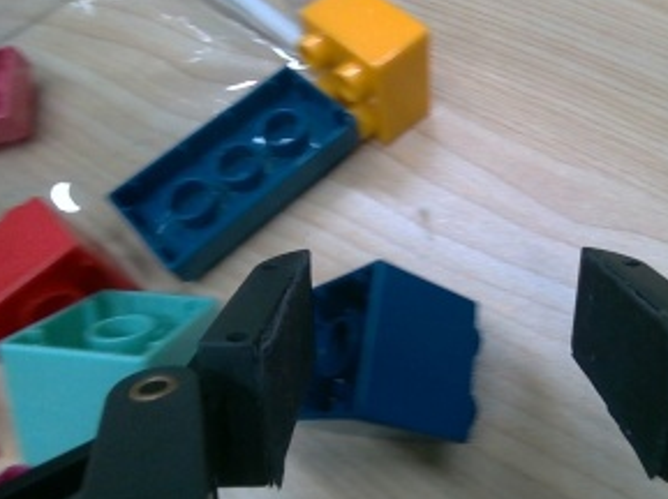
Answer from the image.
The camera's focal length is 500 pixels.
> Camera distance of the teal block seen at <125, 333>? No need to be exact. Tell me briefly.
Looks like 0.12 metres.
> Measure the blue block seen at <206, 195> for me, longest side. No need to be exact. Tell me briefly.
0.06 metres, roughly.
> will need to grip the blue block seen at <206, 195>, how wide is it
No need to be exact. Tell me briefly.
Around 0.03 metres, I'd say.
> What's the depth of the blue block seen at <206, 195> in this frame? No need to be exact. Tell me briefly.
0.14 metres from the camera.
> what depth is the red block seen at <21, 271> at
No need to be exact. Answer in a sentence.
I'd say 0.10 metres.
